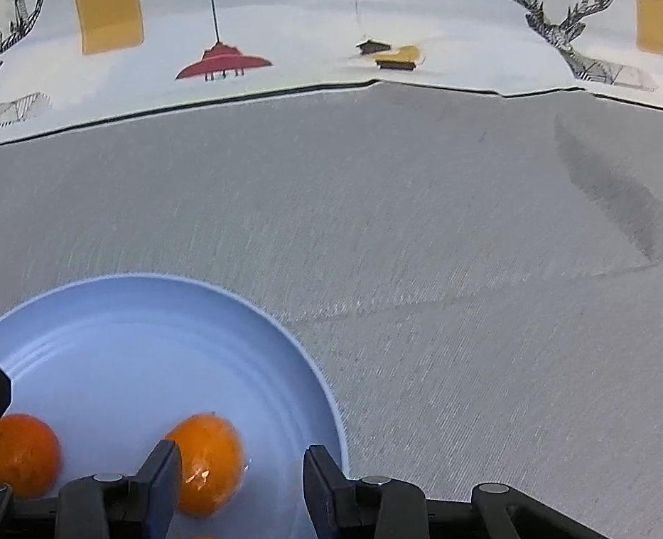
Query: Depth to pixel (236, 427), please.
Result: About 22.3 cm.
Query: Distance of the wrapped orange at (209, 466) from the lens?
Result: About 18.6 cm.
Query: In the actual world, the plate at (134, 352) is how far from the wrapped orange at (209, 466)?
Result: About 8.3 cm.
Query: How far away from the viewer does the plate at (134, 352) sit?
Result: About 24.2 cm.
Query: Looking at this photo, is pixel (358, 177) or pixel (23, 77) farther from where the picture was taken?
Result: Pixel (23, 77).
Query: Which object has the greater depth, pixel (148, 220) or pixel (492, 36)?
Result: Pixel (492, 36).
Query: Report the point-to-point distance between pixel (236, 427) and pixel (23, 77).
Result: About 40.6 cm.
